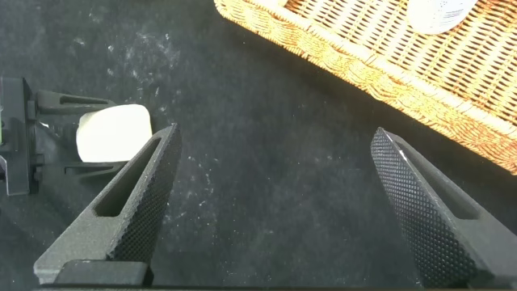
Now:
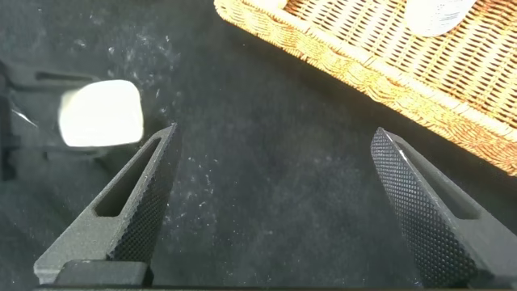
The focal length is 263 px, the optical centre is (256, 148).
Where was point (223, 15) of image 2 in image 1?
[223, 13]
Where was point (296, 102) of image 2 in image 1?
[296, 100]
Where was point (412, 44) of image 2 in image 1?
[414, 41]
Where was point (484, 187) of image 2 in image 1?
[486, 186]
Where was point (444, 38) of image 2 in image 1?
[447, 36]
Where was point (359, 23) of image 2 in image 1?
[361, 20]
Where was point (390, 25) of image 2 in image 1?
[392, 23]
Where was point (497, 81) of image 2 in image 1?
[500, 79]
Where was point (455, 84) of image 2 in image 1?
[457, 82]
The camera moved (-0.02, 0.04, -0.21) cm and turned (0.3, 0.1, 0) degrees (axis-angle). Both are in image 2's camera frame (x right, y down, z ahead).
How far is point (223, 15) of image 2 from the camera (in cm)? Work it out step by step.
In image 1: (223, 13)
Lens distortion: small
Without the rotation = (223, 13) rotated by (-0.3, -0.1, 0) degrees = (223, 15)
Parallax in x = 223 - 223 = 0 px, too small to triangulate
Depth ≈ 29.9 cm
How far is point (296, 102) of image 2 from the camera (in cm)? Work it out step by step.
In image 1: (296, 100)
Lens distortion: small
Without the rotation = (296, 100) rotated by (-0.3, -0.1, 0) degrees = (295, 101)
Parallax in x = 295 - 296 = -1 px, too small to triangulate
Depth ≈ 28.2 cm
